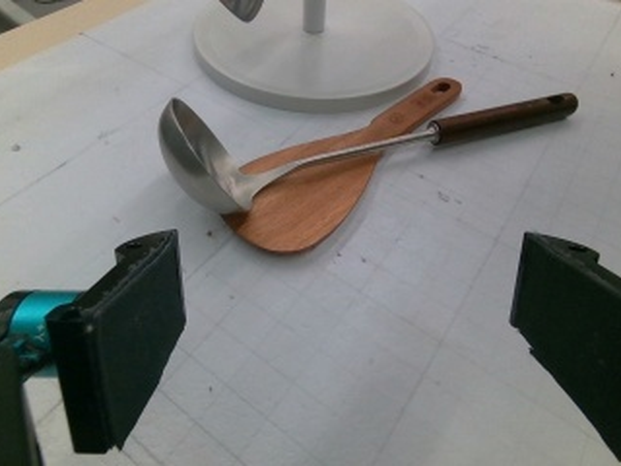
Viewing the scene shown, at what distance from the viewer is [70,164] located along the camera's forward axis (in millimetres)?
271

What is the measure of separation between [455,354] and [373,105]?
0.635ft

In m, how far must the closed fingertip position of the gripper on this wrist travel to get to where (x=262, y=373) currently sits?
0.105

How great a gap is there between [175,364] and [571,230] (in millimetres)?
239

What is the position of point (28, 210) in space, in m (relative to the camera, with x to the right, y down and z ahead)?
(-0.168, -0.013, 0.247)

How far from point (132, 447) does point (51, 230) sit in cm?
13.4

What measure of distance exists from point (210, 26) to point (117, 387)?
0.360 metres

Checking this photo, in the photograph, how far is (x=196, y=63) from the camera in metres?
0.347

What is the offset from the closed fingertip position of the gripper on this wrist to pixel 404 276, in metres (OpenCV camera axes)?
(0.043, 0.016, 0.118)

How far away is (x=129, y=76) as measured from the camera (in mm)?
331

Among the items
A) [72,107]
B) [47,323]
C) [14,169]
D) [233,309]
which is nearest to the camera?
[47,323]

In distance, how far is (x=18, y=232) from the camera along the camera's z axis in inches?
9.34

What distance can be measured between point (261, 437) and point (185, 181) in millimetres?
123

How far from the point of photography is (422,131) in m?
0.306

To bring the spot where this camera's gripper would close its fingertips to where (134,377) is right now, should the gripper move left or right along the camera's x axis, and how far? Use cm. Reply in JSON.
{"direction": "left", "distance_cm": 4.0}

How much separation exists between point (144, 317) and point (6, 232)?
213mm

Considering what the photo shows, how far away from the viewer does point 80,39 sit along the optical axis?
1.181 feet

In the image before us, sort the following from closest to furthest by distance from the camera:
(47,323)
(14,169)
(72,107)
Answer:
1. (47,323)
2. (14,169)
3. (72,107)

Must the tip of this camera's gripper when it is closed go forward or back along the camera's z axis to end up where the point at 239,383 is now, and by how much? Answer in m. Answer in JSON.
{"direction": "forward", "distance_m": 0.079}

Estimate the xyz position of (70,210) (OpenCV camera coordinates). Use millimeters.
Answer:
(-143, -13, 248)

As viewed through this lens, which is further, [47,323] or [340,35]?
[340,35]

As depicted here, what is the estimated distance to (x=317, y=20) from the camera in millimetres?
355

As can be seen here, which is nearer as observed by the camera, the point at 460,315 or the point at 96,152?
the point at 460,315

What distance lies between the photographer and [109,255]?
9.07 inches

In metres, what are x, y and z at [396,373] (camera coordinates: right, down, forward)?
(0.041, 0.066, 0.199)

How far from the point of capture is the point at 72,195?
255mm

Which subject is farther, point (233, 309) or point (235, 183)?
point (235, 183)
